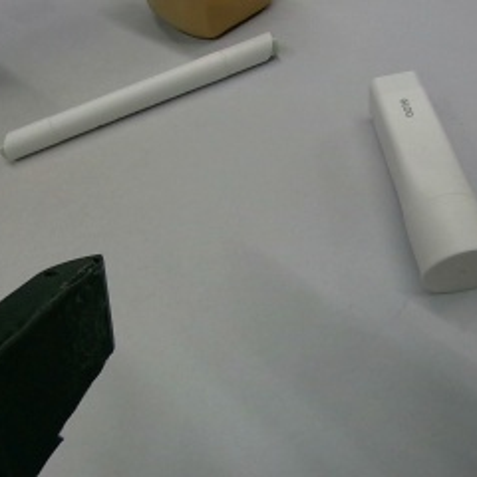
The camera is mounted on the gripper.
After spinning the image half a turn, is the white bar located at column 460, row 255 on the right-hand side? No.
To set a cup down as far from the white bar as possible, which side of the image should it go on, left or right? Left.
